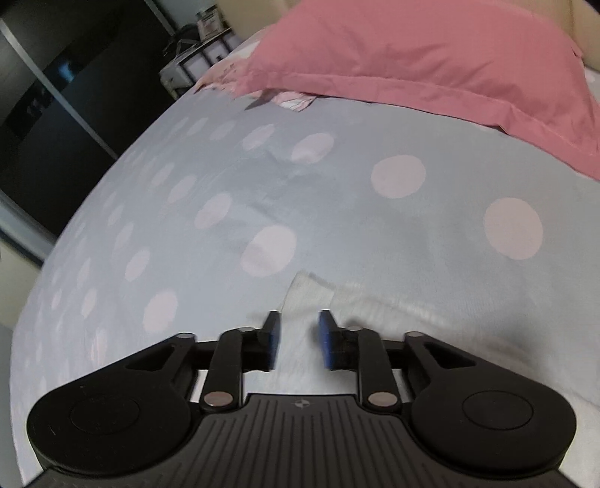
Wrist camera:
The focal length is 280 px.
> What distance separates the point at 349,193 from the camera?
approximately 12.2 inches
> Along the viewing direction, how far away is the pink pillow seen at 431,64?
approximately 11.9 inches
> How far away from the viewer does the point at 102,311 sit?
approximately 16.3 inches
> From the camera's viewpoint, is the point at 292,469 closer in than the point at 120,186?
yes
